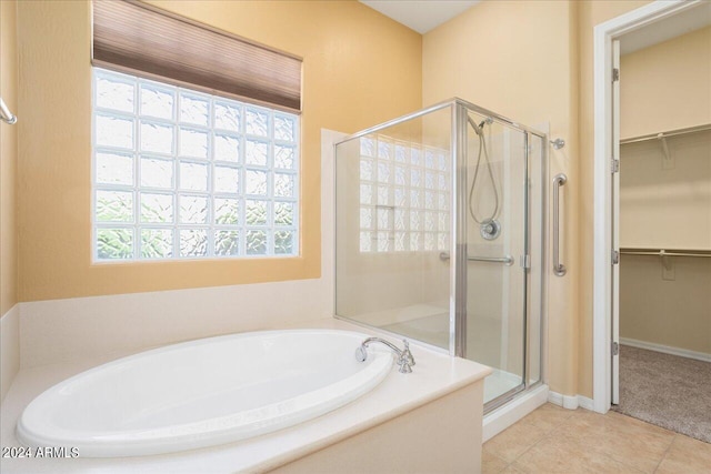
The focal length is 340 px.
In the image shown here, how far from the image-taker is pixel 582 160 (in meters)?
2.14

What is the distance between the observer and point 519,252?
2166mm

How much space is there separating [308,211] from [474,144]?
1.13 m

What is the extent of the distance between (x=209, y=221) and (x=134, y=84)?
79 cm

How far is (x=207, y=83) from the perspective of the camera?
1934mm

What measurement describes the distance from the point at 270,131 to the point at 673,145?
3.46 meters

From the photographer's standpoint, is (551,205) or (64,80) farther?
(551,205)

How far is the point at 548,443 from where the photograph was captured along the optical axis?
5.76 feet

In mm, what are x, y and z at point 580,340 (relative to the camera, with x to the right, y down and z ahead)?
(1413, 649, 2154)

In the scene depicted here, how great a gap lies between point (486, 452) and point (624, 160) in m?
3.13

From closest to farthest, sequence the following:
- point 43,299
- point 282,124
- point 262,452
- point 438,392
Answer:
1. point 262,452
2. point 438,392
3. point 43,299
4. point 282,124

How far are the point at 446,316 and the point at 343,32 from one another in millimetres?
2135

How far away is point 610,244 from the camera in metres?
2.05

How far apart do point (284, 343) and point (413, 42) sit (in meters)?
2.72

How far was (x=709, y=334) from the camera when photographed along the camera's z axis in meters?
2.88

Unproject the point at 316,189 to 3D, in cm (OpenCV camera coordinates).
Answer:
(-27, -33, 238)

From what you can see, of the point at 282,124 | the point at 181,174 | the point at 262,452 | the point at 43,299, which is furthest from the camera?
the point at 282,124

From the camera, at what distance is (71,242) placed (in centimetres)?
158

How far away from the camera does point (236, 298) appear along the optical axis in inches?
79.8

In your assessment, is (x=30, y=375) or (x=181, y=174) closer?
(x=30, y=375)

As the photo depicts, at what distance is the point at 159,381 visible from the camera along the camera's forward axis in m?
1.55

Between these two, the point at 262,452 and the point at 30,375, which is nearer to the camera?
the point at 262,452

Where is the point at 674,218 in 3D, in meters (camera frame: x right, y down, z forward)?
(2.81, -0.17, 3.01)
